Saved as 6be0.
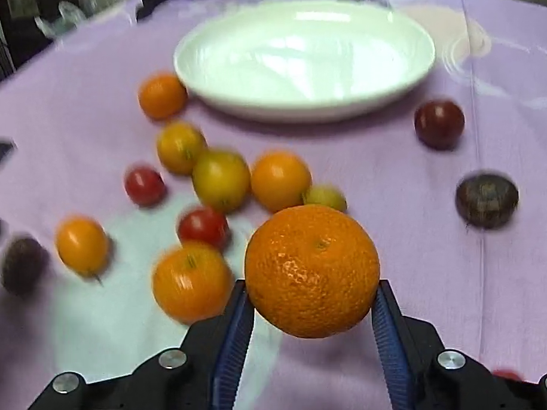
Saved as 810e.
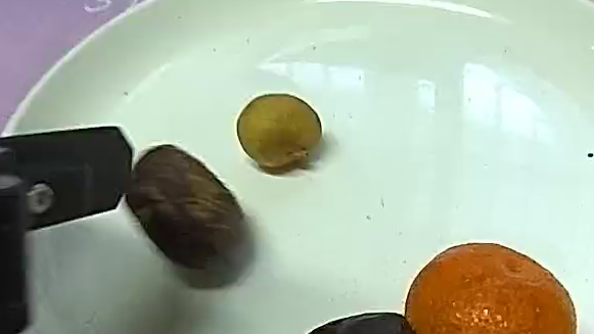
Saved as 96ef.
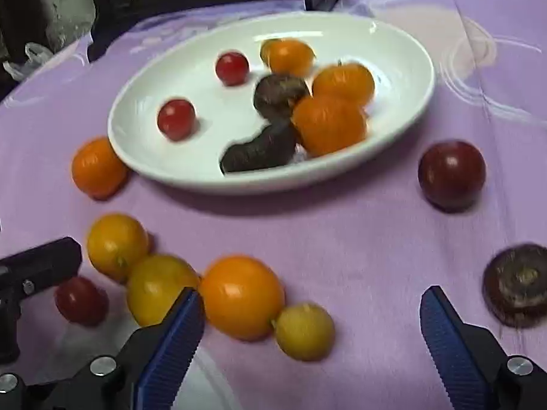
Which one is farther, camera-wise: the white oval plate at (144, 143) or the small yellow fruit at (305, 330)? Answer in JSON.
{"answer": "white oval plate"}
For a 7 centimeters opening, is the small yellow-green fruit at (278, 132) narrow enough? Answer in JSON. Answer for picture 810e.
{"answer": true}
